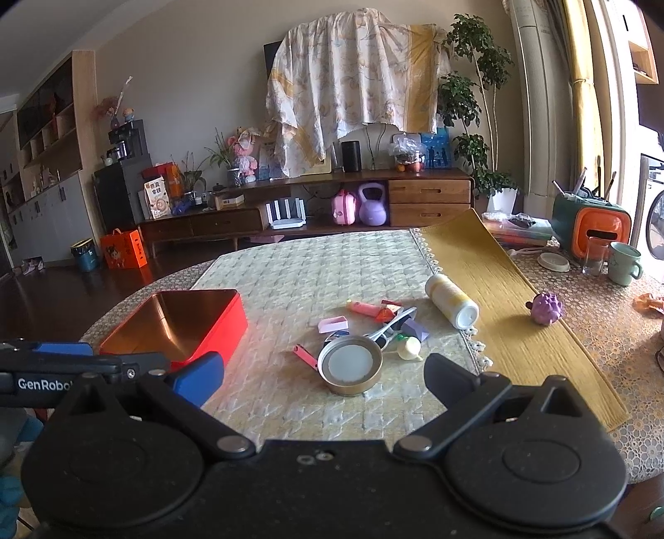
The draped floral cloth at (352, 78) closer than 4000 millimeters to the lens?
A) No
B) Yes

B

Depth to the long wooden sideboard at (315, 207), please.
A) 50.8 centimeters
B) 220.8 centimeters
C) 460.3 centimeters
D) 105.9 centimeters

B

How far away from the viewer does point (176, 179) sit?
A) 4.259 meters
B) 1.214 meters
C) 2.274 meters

C

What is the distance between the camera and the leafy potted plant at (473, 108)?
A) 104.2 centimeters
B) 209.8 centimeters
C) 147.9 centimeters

C

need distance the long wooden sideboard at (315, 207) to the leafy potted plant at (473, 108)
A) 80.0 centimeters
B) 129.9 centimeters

B

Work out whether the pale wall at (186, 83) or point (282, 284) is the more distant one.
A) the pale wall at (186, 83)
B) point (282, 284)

A

